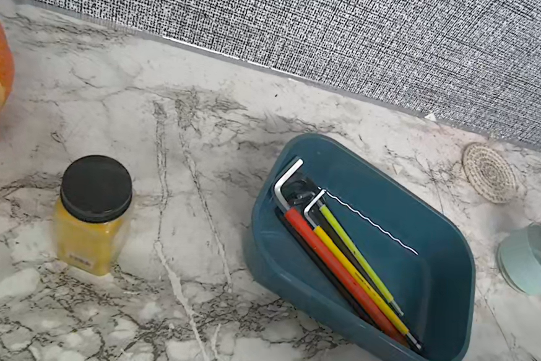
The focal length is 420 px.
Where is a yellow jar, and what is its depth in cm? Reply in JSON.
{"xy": [95, 200], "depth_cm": 26.8}
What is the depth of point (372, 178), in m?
0.46
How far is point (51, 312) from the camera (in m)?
0.32
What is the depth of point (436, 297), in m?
0.47
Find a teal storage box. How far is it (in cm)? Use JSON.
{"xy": [421, 260], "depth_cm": 50.0}
